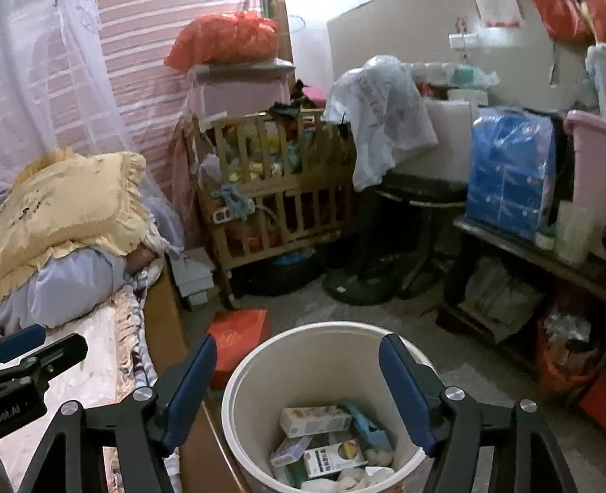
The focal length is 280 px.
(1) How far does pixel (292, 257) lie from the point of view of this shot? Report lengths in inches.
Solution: 50.5in
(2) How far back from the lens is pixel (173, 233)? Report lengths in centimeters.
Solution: 84.2cm
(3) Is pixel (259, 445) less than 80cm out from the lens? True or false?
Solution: true
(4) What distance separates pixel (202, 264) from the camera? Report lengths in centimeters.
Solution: 124.0cm
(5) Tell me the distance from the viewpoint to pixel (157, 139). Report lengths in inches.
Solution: 54.7in
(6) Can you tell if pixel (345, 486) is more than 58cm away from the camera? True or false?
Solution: false
